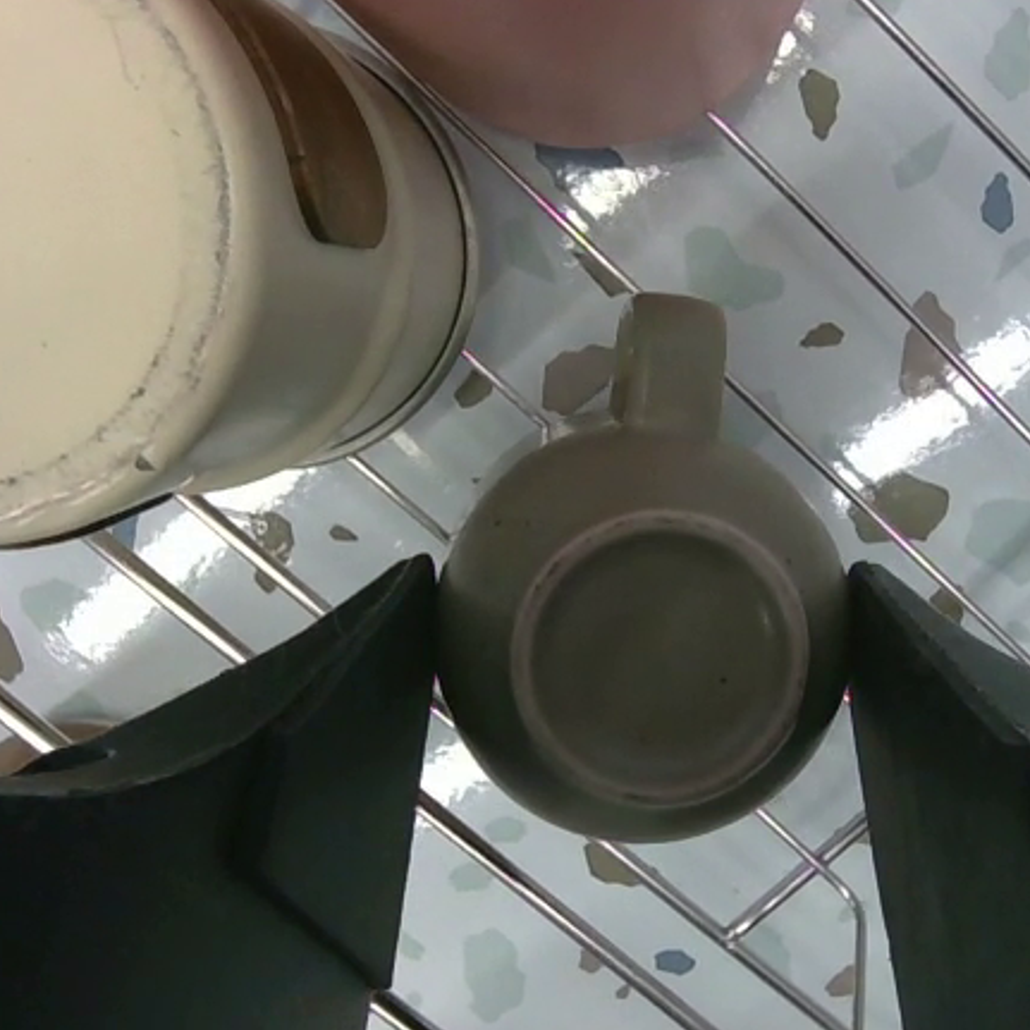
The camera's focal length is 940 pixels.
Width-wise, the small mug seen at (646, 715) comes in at 5.4 centimeters.
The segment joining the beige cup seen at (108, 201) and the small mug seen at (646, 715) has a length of 7.8 centimeters.
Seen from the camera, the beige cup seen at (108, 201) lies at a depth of 8.4 centimeters.
